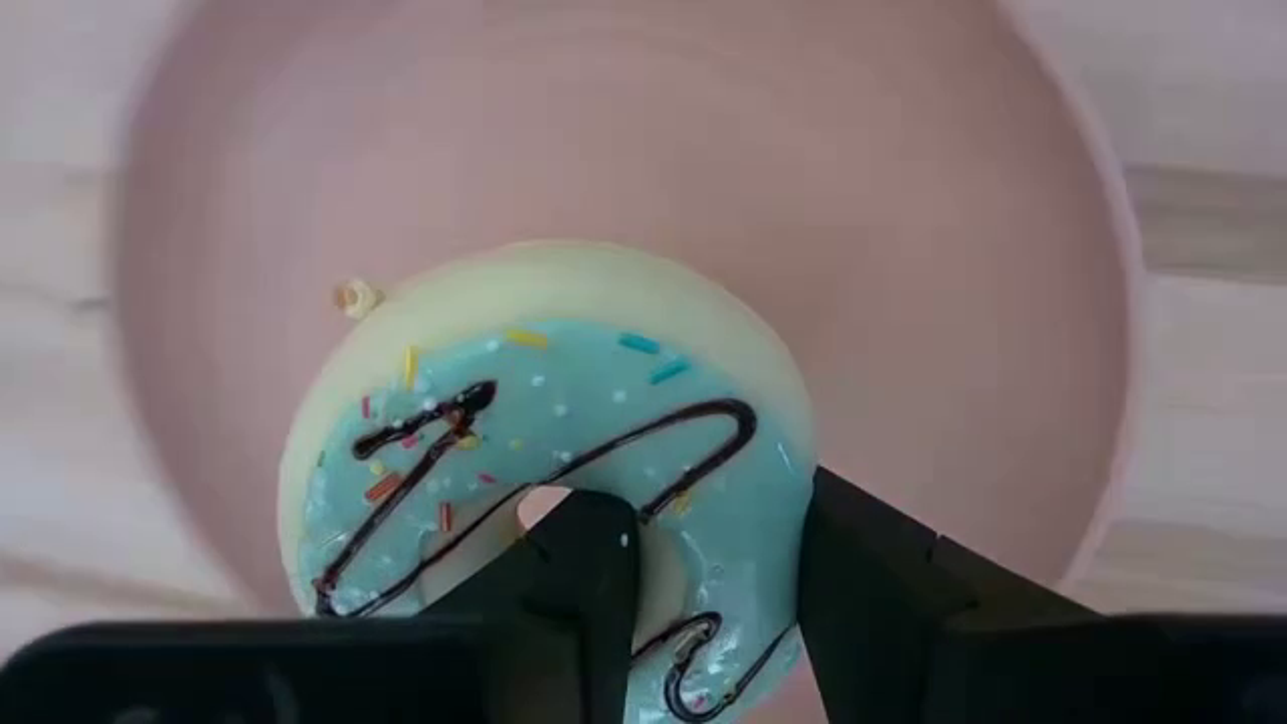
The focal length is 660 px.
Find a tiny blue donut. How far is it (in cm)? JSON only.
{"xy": [584, 393], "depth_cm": 7.8}
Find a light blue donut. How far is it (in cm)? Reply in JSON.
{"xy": [537, 391], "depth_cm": 7.8}
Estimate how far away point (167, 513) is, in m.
0.186
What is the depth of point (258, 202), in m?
0.134
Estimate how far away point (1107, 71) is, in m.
0.112
